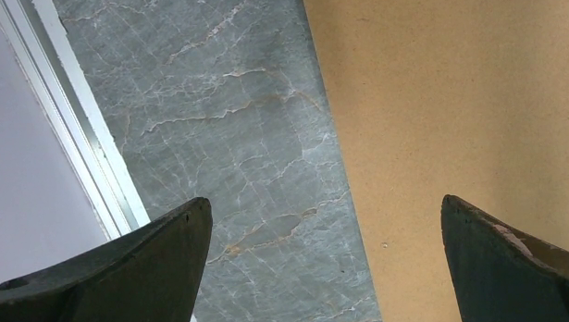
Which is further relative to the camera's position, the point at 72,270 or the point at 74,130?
the point at 74,130

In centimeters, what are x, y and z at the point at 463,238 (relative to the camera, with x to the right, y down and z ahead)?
(5.5, 2.4, 11.8)

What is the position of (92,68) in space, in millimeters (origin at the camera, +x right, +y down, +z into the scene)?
(-115, -56, 252)

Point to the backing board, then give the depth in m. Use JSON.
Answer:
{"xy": [504, 69], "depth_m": 0.201}

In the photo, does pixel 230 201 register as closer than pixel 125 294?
No

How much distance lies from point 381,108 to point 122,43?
0.154m

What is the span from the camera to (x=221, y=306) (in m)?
0.316

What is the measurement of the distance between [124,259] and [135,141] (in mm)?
188

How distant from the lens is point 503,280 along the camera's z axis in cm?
9.0

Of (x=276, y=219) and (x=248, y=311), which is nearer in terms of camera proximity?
(x=276, y=219)

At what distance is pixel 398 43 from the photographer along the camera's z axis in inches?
8.15

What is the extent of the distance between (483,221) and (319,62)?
0.140 metres

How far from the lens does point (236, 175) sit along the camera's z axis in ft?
0.863

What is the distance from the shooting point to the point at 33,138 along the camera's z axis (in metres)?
0.314

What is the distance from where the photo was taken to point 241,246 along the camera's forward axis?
0.942 ft

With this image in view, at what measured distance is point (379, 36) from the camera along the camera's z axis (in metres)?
0.208

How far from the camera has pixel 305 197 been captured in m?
0.260

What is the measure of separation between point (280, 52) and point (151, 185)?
0.423 ft
